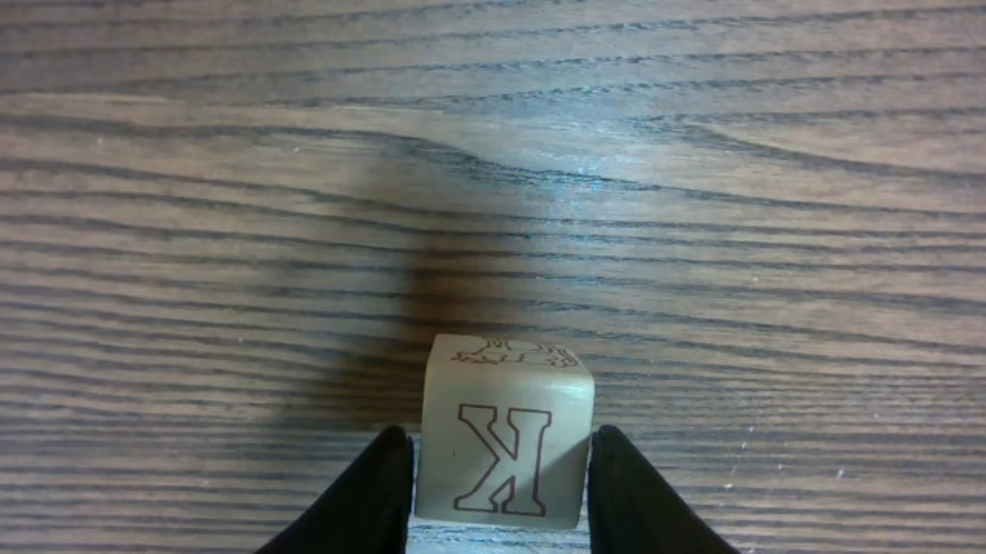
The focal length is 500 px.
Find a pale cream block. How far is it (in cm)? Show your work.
Pixel: (509, 387)
Opposite edges: (423, 425), (587, 440)
Apparent size = sqrt((587 - 423)^2 + (440 - 425)^2) = 165 px
Actual size ≈ 2.9 cm
Depth = focal length * actual size / apparent size = 500 * 2.9 / 165 = 8.8 cm
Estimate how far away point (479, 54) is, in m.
0.112
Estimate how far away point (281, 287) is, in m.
0.114
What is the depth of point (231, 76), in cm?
11.0
